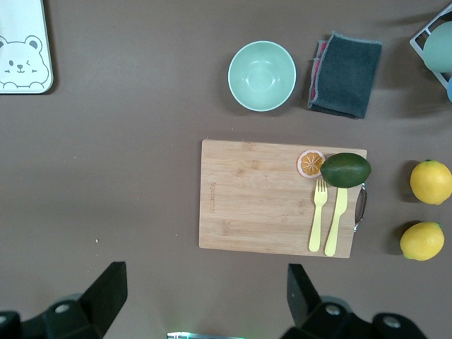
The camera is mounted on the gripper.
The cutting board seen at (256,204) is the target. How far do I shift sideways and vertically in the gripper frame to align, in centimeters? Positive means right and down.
7.5, 5.8
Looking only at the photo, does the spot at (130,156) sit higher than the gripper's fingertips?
yes
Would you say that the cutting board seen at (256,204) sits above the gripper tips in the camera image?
yes
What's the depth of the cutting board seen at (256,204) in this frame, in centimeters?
57.4
